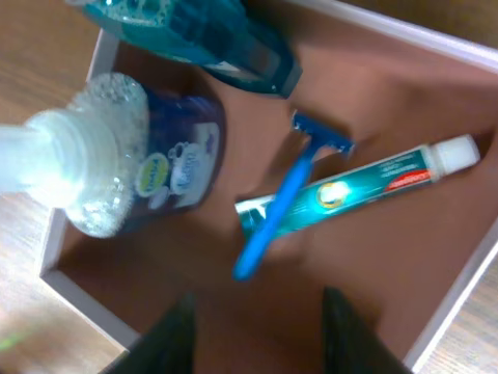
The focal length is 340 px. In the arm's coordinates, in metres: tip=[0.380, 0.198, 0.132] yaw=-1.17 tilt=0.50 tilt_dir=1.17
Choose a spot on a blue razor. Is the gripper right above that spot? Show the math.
Blue razor: pixel (325, 138)
Where the gripper would land: (320, 223)
Error right in the image ≈ 0.003 m
Error up in the image ≈ 0.056 m
Image right, in the arm's axes = (cos(yaw), sin(yaw)) = (cos(-1.17), sin(-1.17)) = (0.390, -0.921)
Image up, in the arm's axes = (-sin(yaw), cos(yaw)) = (0.921, 0.390)
Move = error right × image right + error up × image up = 0.003 × (0.390, -0.921) + 0.056 × (0.921, 0.390) = (0.053, 0.019) m
New position = tip + move = (0.380, 0.198) + (0.053, 0.019) = (0.433, 0.217) m
Length of the move = √(0.053² + 0.019²) = 0.056 m
Lined up (within 0.02 m)? 0.056 ≥ 0.02, so no
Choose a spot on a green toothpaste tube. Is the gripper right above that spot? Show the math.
Green toothpaste tube: pixel (412, 169)
Where the gripper would land: (320, 223)
Error right in the image ≈ 0.052 m
Error up in the image ≈ 0.038 m
Image right, in the arm's axes = (cos(yaw), sin(yaw)) = (cos(-1.17), sin(-1.17)) = (0.390, -0.921)
Image up, in the arm's axes = (-sin(yaw), cos(yaw)) = (0.921, 0.390)
Move = error right × image right + error up × image up = 0.052 × (0.390, -0.921) + 0.038 × (0.921, 0.390) = (0.055, -0.033) m
New position = tip + move = (0.380, 0.198) + (0.055, -0.033) = (0.435, 0.165) m
Length of the move = √(0.055² + (-0.033)²) = 0.064 m
Lined up (within 0.02 m)? 0.064 ≥ 0.02, so no
